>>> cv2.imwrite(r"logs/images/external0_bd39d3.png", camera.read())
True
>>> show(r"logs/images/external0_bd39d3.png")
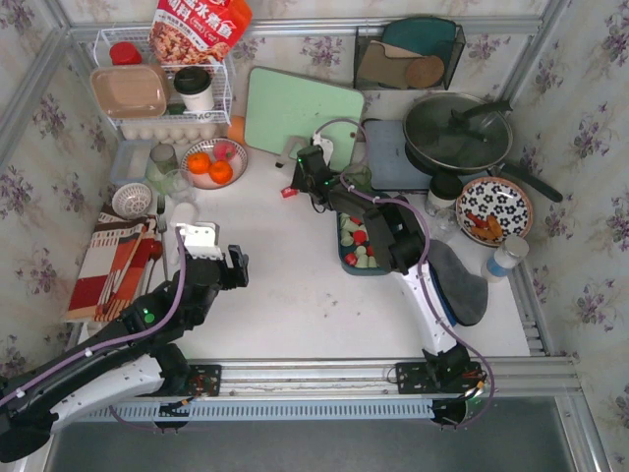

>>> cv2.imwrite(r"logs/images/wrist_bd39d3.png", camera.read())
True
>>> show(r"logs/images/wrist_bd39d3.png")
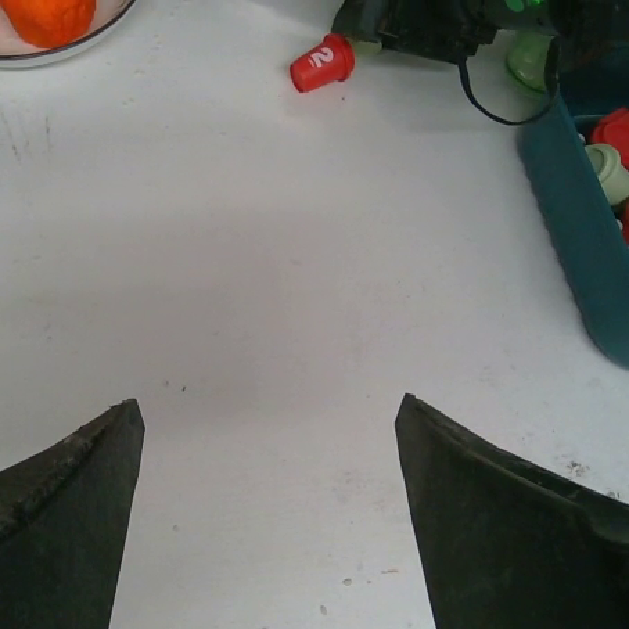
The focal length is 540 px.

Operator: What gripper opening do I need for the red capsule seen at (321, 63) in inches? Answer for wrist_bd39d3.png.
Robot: 1.1
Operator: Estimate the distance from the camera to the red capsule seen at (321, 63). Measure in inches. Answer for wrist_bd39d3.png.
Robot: 16.5
